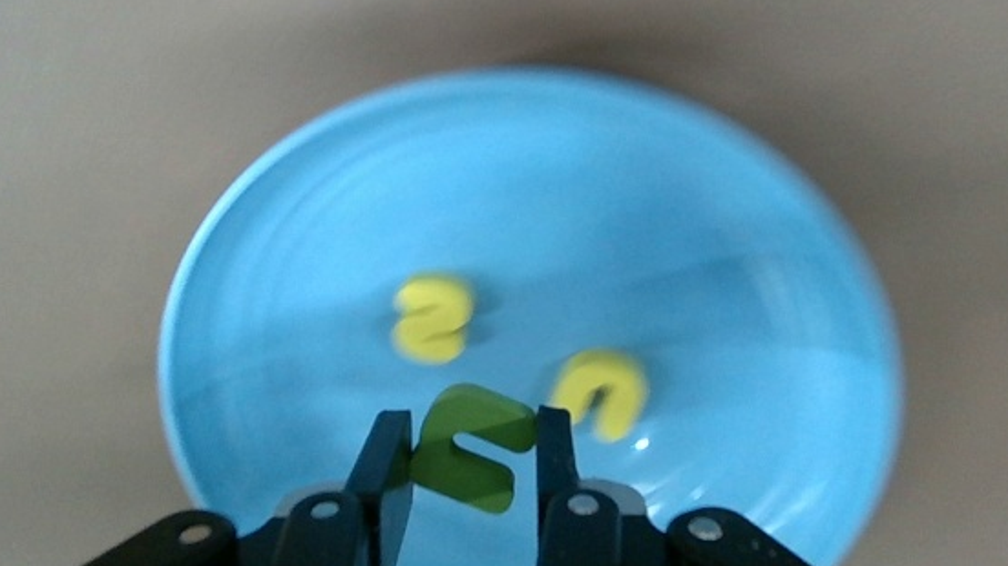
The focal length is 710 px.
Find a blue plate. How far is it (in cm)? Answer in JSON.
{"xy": [609, 216], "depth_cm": 18.8}
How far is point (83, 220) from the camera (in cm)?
20.4
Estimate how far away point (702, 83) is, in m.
0.180
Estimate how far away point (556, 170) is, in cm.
18.4
